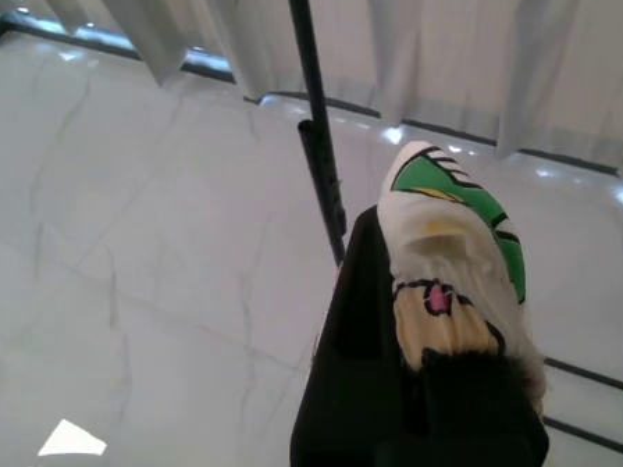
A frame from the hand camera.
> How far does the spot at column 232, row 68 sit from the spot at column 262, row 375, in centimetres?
105.3 centimetres.
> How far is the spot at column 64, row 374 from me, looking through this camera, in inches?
49.9 inches.
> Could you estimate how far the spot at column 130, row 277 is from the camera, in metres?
1.399 metres.
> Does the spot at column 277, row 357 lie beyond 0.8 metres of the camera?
Yes.
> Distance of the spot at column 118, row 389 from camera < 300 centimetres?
Yes.
